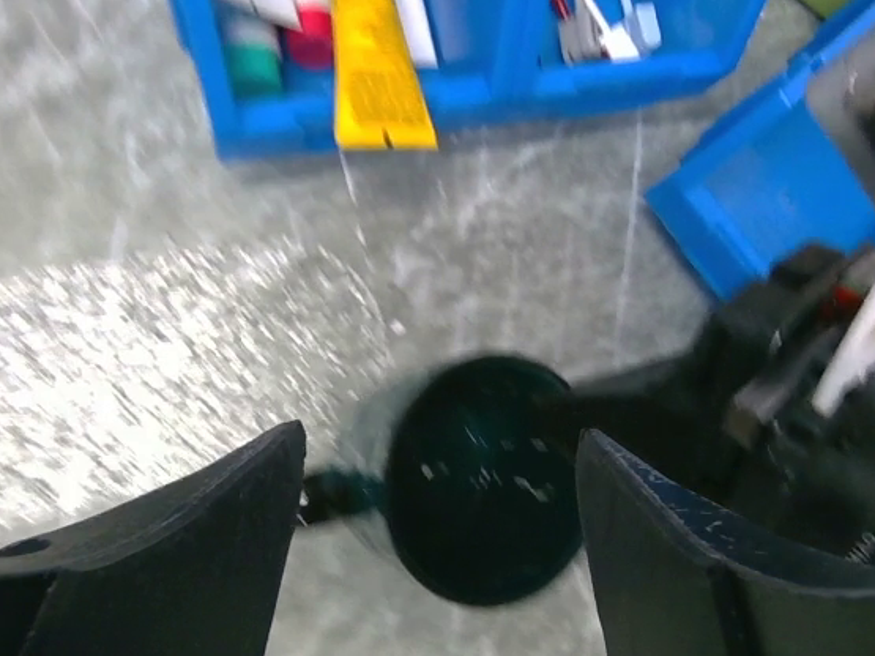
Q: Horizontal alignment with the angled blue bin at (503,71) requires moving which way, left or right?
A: right
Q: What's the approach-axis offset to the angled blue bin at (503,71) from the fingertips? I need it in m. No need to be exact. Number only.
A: 0.23
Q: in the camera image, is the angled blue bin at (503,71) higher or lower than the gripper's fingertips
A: higher
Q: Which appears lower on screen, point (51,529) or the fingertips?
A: point (51,529)
